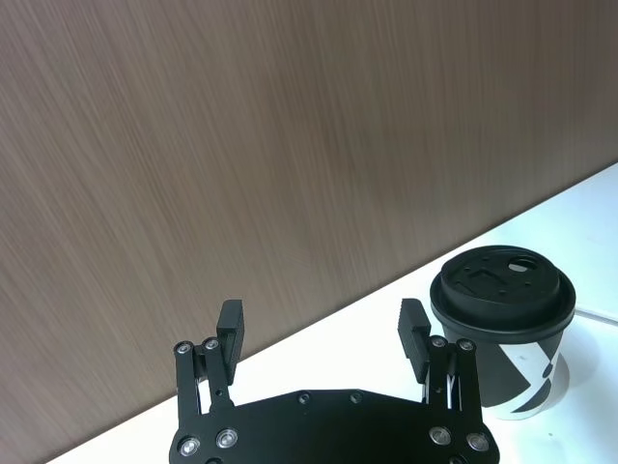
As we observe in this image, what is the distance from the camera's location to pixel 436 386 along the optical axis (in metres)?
0.143

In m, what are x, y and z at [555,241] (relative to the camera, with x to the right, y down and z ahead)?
(0.294, 0.008, 0.447)

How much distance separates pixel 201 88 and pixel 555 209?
474 millimetres

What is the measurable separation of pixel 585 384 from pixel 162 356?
359mm

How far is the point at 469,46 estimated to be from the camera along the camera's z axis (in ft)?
1.355

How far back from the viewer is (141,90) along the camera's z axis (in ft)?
0.962

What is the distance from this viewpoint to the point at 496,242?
476mm

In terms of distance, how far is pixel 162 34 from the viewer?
0.945 feet

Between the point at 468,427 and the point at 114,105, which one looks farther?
the point at 114,105

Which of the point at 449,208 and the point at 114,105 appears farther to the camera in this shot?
the point at 449,208

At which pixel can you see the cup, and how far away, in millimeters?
[505, 324], 226 millimeters

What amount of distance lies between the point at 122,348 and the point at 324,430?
296 mm

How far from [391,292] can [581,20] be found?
41.5 centimetres

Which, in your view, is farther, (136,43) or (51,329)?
(51,329)

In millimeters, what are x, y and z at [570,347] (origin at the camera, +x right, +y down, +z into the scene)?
(218, 94, 313)

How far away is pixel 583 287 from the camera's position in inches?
14.53

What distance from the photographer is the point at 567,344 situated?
31.6 cm

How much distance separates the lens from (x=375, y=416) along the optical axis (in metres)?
0.119
